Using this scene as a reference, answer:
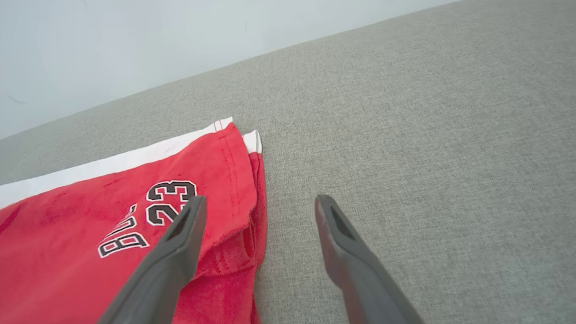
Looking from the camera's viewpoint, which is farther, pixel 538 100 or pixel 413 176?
pixel 538 100

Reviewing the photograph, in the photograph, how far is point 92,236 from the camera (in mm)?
168

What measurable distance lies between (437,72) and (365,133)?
96mm

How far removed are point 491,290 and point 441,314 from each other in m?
0.026

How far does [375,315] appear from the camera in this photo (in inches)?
2.43

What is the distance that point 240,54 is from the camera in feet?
1.731

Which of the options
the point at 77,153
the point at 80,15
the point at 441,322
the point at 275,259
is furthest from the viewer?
the point at 80,15

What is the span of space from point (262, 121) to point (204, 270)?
0.141 m

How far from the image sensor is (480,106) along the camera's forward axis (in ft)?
0.658

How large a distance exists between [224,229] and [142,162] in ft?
0.372

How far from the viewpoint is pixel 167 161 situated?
0.672 feet

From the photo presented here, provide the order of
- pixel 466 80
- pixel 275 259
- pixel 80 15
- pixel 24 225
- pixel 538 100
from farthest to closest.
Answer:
pixel 80 15, pixel 466 80, pixel 538 100, pixel 24 225, pixel 275 259

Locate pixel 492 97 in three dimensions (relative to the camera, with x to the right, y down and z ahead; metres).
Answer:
(0.147, -0.046, 0.205)

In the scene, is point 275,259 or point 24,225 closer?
point 275,259

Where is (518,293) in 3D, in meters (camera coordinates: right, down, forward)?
(0.104, 0.059, 0.123)

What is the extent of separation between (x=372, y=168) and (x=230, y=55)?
440 mm

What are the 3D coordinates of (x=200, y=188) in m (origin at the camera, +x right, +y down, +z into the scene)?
(-0.059, 0.018, 0.178)

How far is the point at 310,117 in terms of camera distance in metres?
0.229

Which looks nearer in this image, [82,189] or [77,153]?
[82,189]

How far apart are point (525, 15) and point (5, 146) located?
27.75 inches

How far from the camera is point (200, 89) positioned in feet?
1.082

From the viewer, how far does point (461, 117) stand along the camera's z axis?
0.197 meters

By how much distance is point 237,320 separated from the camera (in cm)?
12.2
